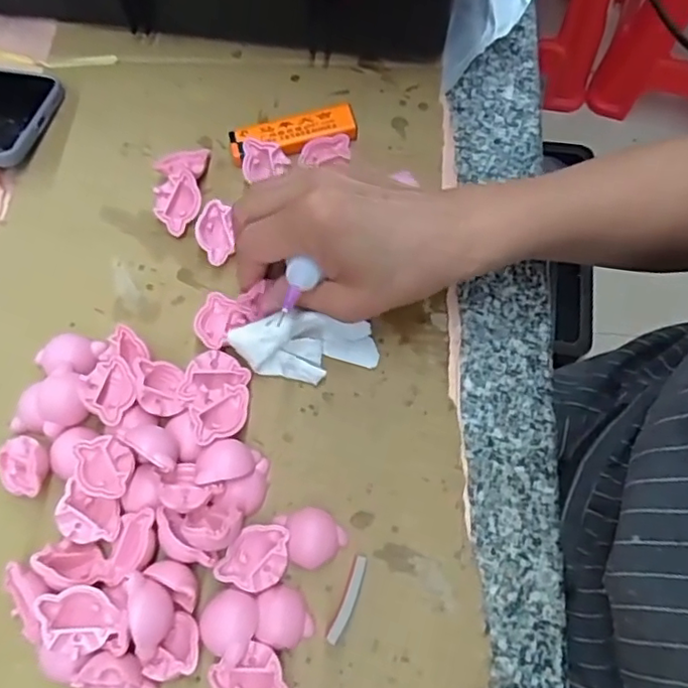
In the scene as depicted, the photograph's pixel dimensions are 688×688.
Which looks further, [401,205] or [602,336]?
[602,336]

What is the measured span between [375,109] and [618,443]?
10.16 inches

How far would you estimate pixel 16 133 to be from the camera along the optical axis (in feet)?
1.233

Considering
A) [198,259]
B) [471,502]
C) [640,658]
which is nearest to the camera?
[640,658]

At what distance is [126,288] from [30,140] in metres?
0.120

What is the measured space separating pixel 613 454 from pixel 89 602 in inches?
11.46

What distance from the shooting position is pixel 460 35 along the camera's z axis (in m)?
0.420

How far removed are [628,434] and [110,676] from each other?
11.78 inches

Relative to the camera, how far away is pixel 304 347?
0.332 metres

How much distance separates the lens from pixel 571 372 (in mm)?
465

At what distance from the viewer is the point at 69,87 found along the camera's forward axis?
0.405 m

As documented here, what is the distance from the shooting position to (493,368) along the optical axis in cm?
34.6

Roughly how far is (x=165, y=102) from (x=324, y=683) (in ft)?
1.164

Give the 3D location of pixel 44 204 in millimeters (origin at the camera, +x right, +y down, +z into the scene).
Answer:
(-187, -87, 376)

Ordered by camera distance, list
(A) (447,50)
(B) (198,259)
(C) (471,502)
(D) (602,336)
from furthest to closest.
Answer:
(D) (602,336), (A) (447,50), (B) (198,259), (C) (471,502)

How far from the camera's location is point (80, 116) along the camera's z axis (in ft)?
1.306

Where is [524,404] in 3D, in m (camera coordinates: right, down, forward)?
(0.098, 0.033, 0.338)

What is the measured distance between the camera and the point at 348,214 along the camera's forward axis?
27.8cm

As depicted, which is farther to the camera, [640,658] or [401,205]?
[401,205]

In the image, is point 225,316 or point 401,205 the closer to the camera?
point 401,205

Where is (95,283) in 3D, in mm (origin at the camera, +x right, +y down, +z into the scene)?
(-148, -36, 361)

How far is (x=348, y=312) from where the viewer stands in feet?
0.999

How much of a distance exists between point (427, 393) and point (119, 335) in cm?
17.0
